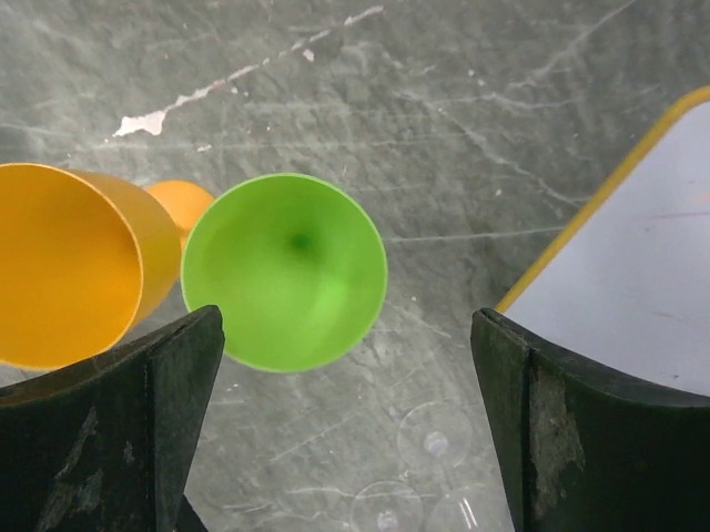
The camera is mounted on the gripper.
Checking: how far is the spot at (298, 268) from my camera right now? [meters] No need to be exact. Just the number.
0.28
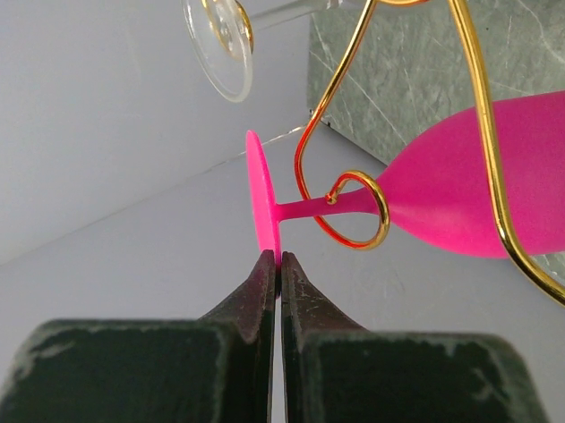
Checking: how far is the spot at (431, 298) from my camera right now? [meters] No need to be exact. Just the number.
0.46
